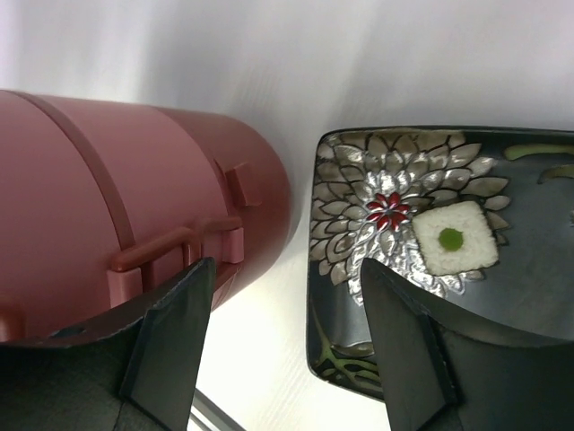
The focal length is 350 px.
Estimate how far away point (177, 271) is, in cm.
14.8
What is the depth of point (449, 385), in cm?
6.8
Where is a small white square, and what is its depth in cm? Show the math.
Pixel: (465, 217)
Edge pixels: (420, 251), (489, 228)
Size in pixels = sqrt((489 - 420)^2 + (251 - 228)^2) = 73 px
Real size ≈ 4.0 cm
Depth = focal length * real size / size in pixels = 350 * 4.0 / 73 = 19.2 cm
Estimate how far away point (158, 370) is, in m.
0.088
